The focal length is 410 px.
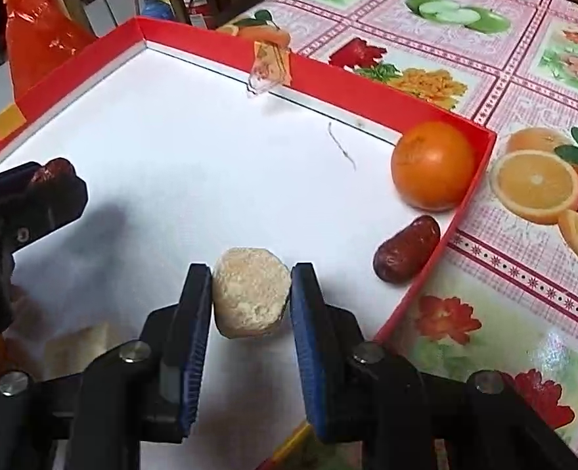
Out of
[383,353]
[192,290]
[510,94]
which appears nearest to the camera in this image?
[383,353]

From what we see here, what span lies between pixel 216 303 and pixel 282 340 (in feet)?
0.10

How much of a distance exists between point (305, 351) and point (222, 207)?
9.7 cm

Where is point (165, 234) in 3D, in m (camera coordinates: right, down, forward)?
(-0.053, 0.000, 0.171)

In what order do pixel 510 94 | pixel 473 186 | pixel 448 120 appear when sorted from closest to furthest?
pixel 473 186, pixel 448 120, pixel 510 94

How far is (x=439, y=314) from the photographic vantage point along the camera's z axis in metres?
0.14

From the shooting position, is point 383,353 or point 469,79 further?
point 469,79

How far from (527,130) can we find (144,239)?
0.20 metres

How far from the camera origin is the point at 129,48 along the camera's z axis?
0.861 ft

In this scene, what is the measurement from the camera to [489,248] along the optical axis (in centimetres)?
15.1

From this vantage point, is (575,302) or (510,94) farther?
(510,94)

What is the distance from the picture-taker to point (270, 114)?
0.21 m

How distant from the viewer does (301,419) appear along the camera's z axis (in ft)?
0.40

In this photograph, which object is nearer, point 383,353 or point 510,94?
point 383,353

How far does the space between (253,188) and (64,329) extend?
10.3cm

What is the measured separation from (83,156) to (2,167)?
0.07 meters

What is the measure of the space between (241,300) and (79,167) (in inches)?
5.79

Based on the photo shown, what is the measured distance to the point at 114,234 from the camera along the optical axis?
17.4 centimetres

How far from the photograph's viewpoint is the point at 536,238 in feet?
0.49

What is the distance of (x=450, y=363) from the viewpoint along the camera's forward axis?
13.0cm

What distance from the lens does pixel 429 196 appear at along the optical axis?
0.468 ft

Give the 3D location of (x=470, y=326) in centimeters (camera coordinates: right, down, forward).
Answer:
(6.7, 3.5, 13.6)

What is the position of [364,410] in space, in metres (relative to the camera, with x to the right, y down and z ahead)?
(0.015, 0.035, 0.075)
